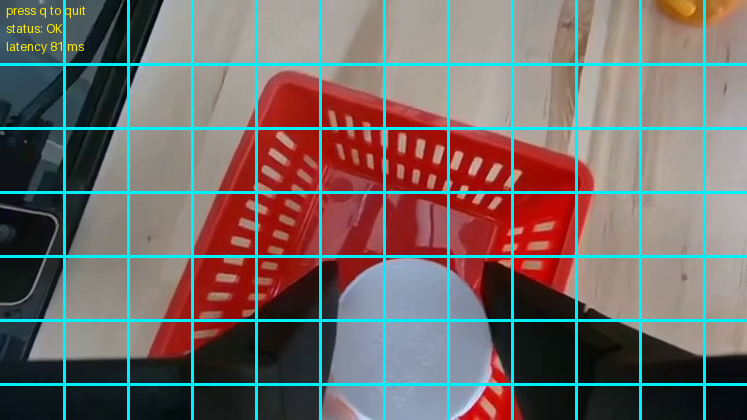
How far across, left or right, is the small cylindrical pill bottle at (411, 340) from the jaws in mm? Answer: left: 5
